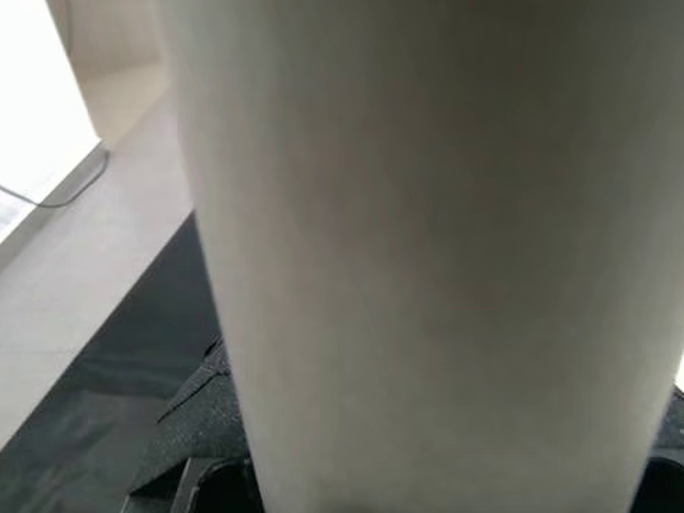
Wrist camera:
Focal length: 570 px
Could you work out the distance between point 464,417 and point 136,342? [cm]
27.4
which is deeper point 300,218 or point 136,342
point 136,342
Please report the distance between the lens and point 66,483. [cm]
24.0
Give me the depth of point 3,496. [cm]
23.7
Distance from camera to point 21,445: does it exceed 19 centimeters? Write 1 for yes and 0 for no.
1
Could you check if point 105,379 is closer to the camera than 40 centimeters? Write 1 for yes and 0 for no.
1
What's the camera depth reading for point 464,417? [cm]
5.5
